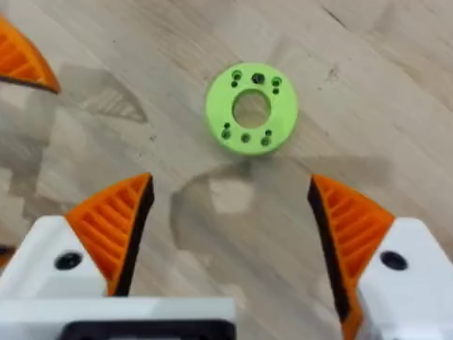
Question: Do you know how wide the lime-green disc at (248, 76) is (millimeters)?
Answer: Around 88 millimeters across.

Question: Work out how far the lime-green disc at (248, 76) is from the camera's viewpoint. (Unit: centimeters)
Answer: That's 33.4 centimeters.

